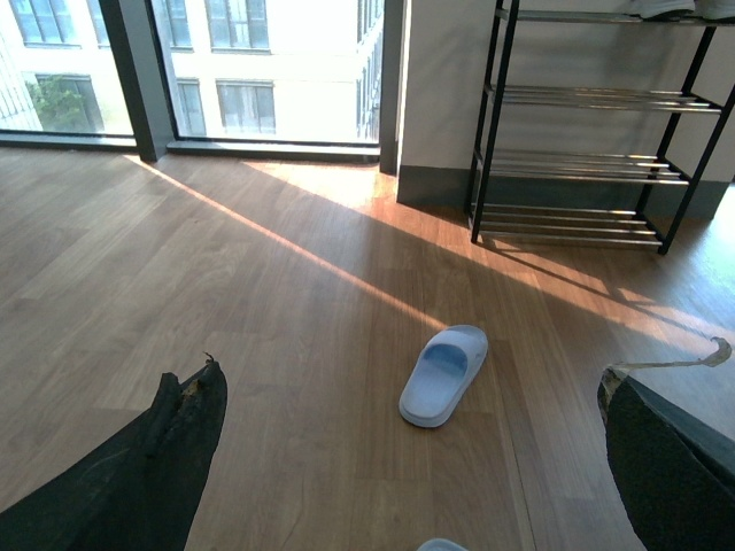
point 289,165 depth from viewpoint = 62 inches
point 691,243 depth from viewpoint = 46 inches
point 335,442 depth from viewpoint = 27 inches
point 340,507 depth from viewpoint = 23 inches
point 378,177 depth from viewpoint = 60 inches
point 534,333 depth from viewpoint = 35 inches
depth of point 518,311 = 37 inches
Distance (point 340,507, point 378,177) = 44 inches
